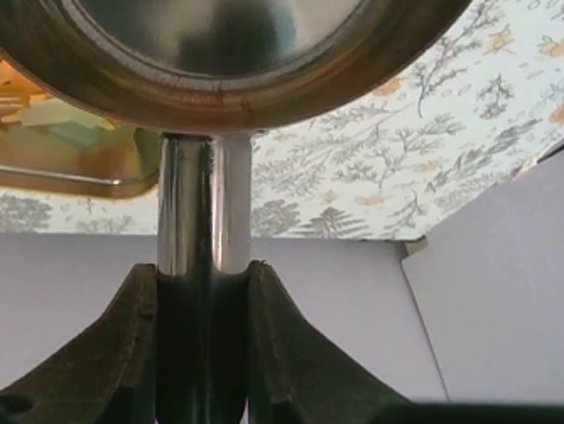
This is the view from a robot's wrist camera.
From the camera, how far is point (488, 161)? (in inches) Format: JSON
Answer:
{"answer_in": 21.1}
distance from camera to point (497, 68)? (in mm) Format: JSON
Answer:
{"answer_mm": 415}
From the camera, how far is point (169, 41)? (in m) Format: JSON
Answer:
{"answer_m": 0.131}
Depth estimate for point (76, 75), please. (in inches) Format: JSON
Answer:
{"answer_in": 5.0}
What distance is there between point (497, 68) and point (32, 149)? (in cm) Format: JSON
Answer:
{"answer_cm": 27.8}
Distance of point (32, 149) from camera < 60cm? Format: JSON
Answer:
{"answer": true}
